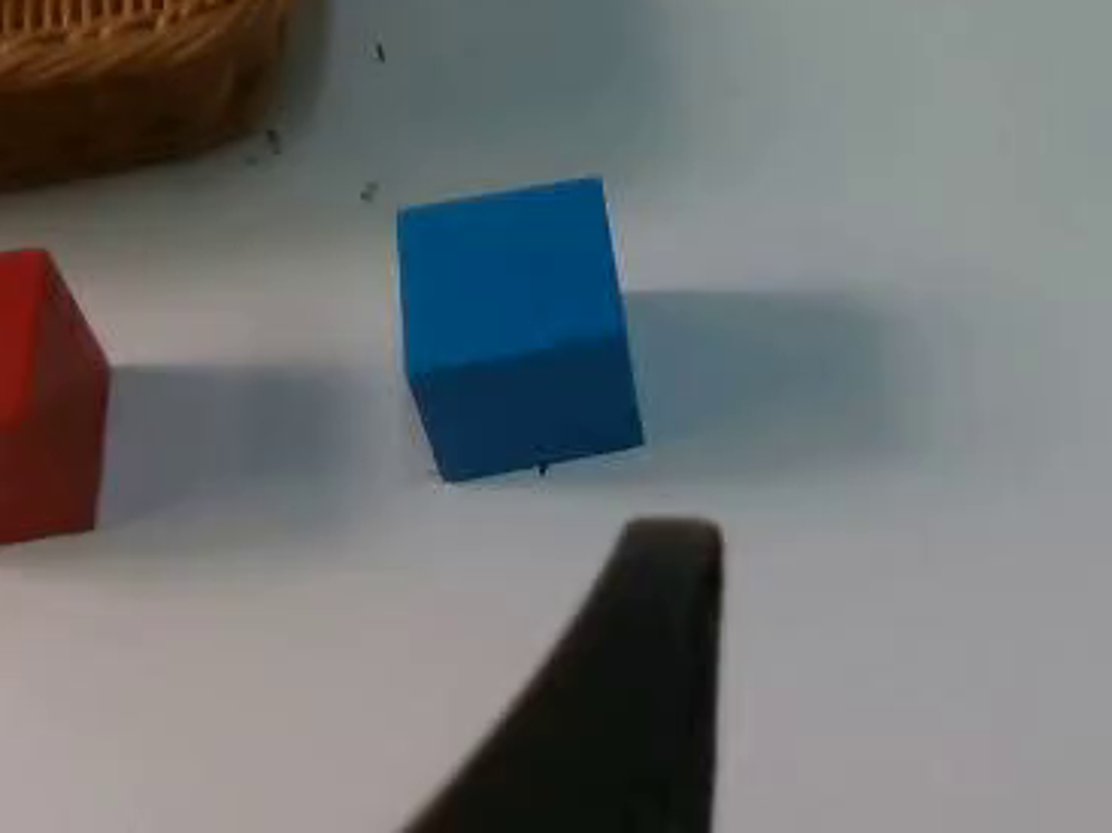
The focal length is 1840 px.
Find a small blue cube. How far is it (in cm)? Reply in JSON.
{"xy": [519, 322], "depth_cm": 42.1}
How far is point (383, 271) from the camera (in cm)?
49.6
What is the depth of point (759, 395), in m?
0.465
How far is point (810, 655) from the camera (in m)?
0.420
